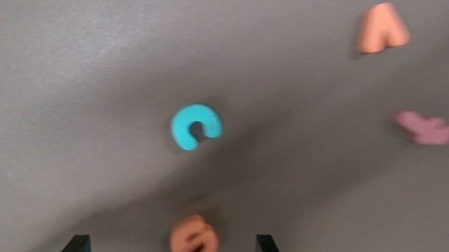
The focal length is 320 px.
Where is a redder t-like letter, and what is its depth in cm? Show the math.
Pixel: (424, 127)
Endpoints: (420, 143), (427, 116)
Span in pixels = sqrt((427 - 420)**2 + (143 - 116)**2) = 28 px
True span ~ 1.6 cm
Depth = focal length * true span / span in pixels = 320 * 1.6 / 28 = 18.3 cm
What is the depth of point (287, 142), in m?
0.181
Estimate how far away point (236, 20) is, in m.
0.167
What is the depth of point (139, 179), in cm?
17.6
